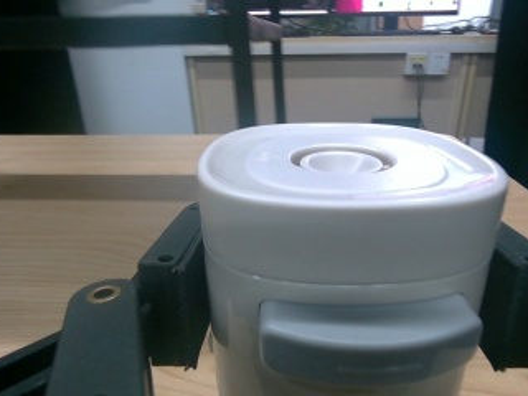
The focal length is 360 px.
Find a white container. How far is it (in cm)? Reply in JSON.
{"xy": [353, 208], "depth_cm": 5.7}
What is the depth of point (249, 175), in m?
0.068
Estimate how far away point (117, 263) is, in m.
0.257
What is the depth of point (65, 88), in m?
1.403
